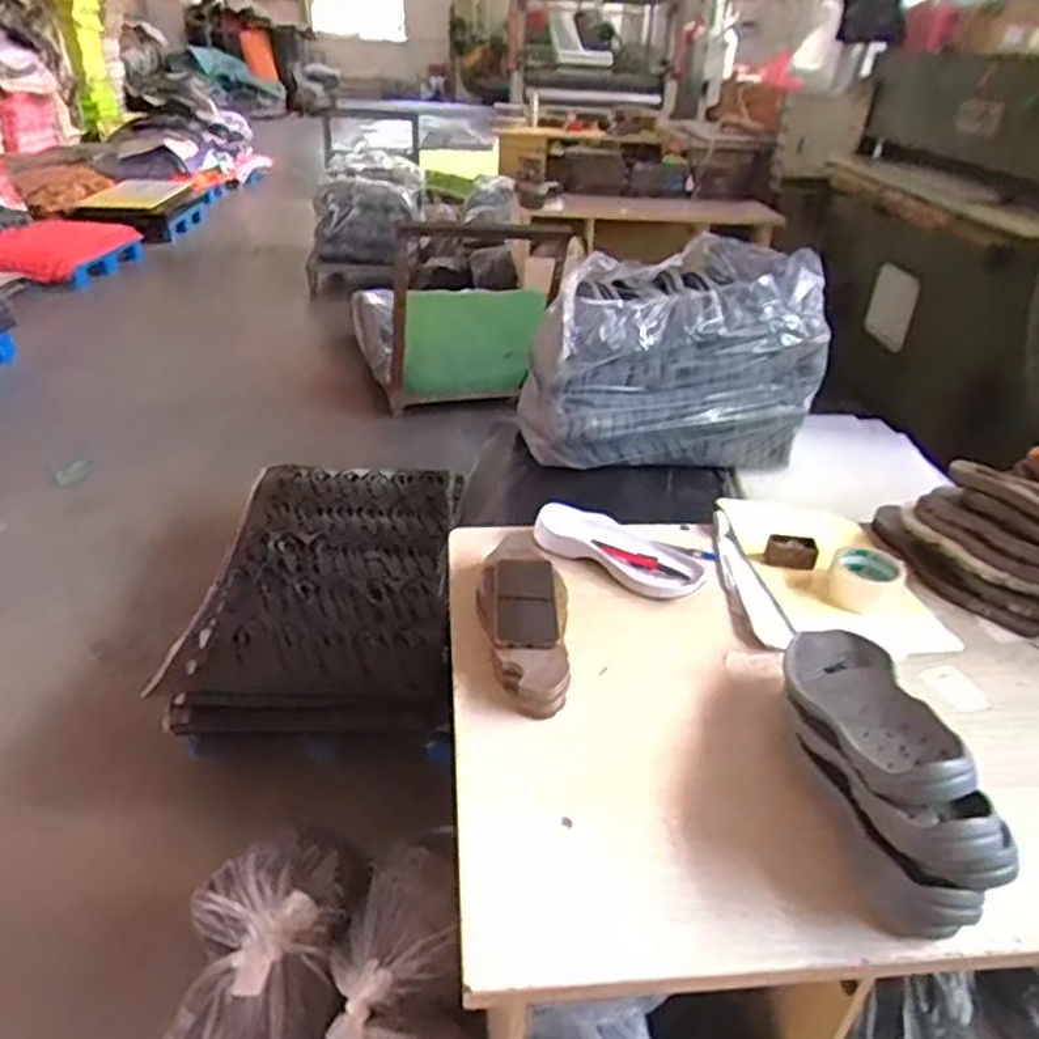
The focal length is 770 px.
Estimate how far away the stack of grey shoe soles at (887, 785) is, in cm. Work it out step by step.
Endpoints: (809, 630), (956, 933)
Physical size ≈ 32.2 cm
Apparent size = sqrt((956 - 809)^2 + (933 - 630)^2) = 337 px
Distance = focal length * physical size / apparent size = 770 * 32.2 / 337 = 73.6 cm
